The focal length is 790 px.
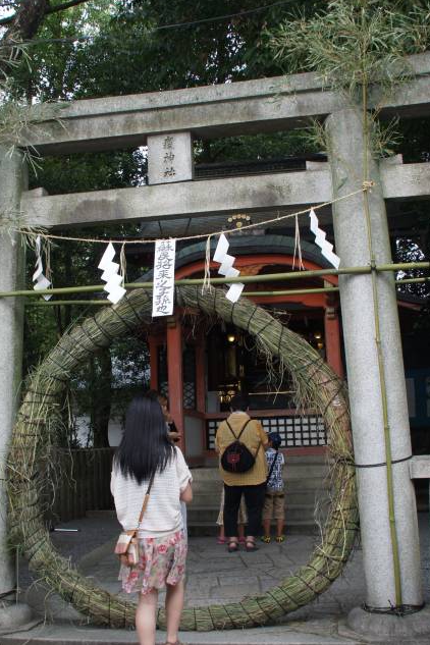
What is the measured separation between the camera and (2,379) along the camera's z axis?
6250 mm

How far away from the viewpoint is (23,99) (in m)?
6.72

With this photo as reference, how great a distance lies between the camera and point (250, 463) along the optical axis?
8469mm

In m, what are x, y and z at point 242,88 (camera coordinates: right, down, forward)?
(0.20, -1.78, 6.10)

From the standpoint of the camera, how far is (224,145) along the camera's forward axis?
1688cm

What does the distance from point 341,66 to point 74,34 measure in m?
12.3

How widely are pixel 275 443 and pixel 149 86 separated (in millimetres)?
6722

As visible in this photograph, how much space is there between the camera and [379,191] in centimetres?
598

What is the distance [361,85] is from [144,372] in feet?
45.9

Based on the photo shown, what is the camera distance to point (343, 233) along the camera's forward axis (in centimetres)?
600

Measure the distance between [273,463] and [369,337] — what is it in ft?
13.4

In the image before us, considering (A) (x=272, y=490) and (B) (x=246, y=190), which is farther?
(A) (x=272, y=490)

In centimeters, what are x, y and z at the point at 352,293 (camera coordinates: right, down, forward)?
(100, -21, 590)

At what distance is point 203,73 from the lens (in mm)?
12177

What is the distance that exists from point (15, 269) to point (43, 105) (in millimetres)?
1337

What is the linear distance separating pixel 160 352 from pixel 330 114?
32.3 feet

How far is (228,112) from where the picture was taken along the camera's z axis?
20.2 ft

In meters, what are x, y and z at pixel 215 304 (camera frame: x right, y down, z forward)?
(0.00, -0.14, 6.18)

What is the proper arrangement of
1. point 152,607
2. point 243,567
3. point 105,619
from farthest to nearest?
point 243,567, point 105,619, point 152,607

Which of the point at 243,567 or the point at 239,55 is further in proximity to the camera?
the point at 239,55

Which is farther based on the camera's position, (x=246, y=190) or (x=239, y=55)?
(x=239, y=55)

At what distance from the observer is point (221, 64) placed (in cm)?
1179

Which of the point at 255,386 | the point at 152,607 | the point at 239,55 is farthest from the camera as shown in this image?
the point at 255,386
